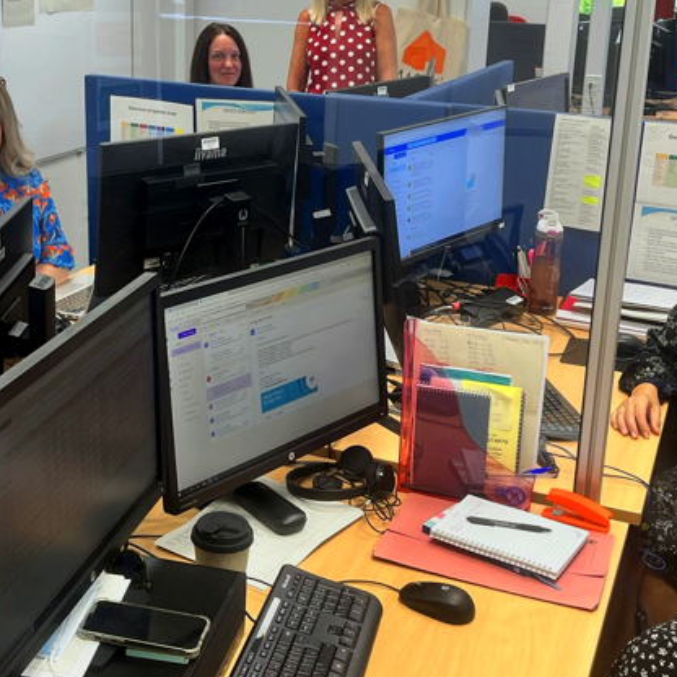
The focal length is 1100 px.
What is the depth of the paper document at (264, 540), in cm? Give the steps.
Edges: (156, 544), (361, 512)
Real span parallel to the image plane ≈ 33.2 cm
Apparent span = sqrt((361 - 156)^2 + (544 - 512)^2) = 207 px
Distance = focal length * real span / apparent span = 1100 * 33.2 / 207 = 176.4 cm
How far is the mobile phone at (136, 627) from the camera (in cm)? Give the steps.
Edges: (88, 613), (203, 642)
Real span parallel to the image plane ≈ 14.2 cm
Apparent span = sqrt((203 - 88)^2 + (642 - 613)^2) = 119 px
Distance = focal length * real span / apparent span = 1100 * 14.2 / 119 = 131.3 cm
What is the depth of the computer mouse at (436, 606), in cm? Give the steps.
Edges: (399, 588), (474, 614)
Real span parallel to the image plane ≈ 11.5 cm
Apparent span = sqrt((474 - 399)^2 + (614 - 588)^2) = 79 px
Distance = focal length * real span / apparent span = 1100 * 11.5 / 79 = 160.1 cm
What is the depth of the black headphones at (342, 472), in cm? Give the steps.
Edges: (286, 475), (396, 472)
Real span parallel to the image plane ≈ 19.2 cm
Apparent span = sqrt((396 - 286)^2 + (475 - 472)^2) = 110 px
Distance = focal length * real span / apparent span = 1100 * 19.2 / 110 = 192.0 cm
